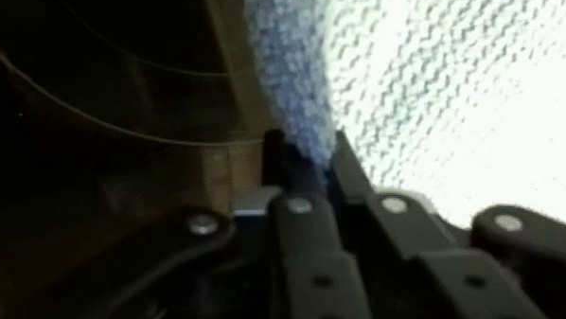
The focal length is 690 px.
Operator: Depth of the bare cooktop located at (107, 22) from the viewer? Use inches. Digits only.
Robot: 30.5
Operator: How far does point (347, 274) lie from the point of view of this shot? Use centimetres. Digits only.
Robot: 10.4
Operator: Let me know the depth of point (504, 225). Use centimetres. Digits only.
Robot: 12.8
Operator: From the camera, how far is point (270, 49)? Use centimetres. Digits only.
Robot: 15.6
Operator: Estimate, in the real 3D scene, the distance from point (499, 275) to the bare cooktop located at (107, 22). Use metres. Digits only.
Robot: 0.728
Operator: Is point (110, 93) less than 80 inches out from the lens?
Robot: Yes.
